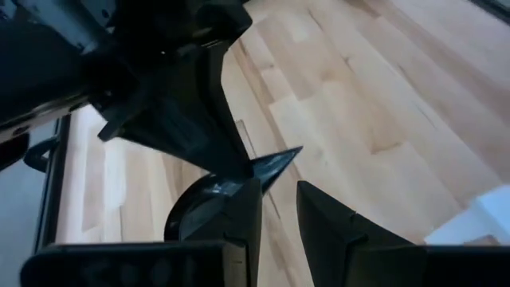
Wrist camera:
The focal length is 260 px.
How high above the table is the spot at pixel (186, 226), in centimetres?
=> 17.2
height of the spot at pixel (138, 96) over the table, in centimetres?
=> 24.0
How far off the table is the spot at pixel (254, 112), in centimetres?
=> 0.0
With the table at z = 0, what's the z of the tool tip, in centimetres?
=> 20.1
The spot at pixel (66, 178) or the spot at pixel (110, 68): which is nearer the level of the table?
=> spot at pixel (66, 178)
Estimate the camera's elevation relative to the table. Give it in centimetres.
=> 30.4
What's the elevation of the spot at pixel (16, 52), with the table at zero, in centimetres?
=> 28.0
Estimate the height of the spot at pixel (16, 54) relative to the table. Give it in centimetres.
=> 28.0
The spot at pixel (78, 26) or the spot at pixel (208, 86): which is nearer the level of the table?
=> spot at pixel (208, 86)
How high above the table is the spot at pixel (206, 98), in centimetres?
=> 20.6
